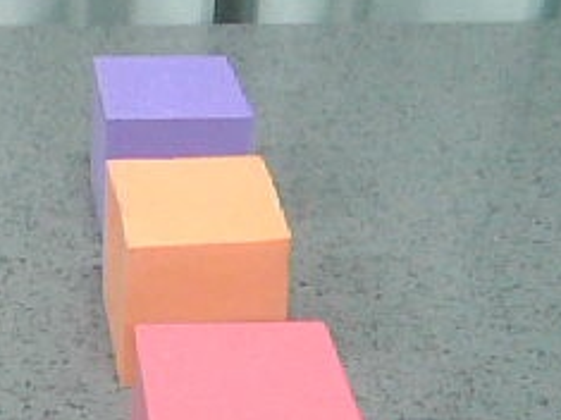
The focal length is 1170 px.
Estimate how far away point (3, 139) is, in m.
0.572
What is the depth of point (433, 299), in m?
0.481
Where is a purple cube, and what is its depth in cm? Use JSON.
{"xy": [161, 106], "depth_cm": 47.9}
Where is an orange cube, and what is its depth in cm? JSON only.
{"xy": [199, 237], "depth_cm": 39.5}
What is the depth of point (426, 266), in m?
0.500
